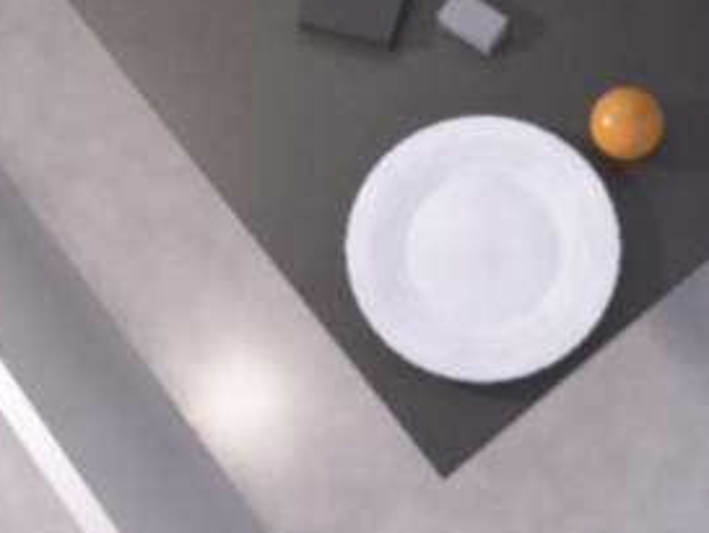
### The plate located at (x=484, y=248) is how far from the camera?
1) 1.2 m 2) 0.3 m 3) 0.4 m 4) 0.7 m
1) 1.2 m

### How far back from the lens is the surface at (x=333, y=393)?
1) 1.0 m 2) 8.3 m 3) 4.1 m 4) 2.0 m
4) 2.0 m

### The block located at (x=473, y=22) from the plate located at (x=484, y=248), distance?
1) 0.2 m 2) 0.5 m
1) 0.2 m

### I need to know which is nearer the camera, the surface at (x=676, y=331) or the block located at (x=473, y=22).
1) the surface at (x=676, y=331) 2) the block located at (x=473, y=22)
2) the block located at (x=473, y=22)

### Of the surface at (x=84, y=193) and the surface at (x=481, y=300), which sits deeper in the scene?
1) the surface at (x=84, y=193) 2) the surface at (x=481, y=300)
1) the surface at (x=84, y=193)

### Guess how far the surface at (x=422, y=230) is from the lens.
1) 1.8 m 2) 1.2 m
2) 1.2 m

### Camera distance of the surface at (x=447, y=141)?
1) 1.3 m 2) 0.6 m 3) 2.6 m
1) 1.3 m

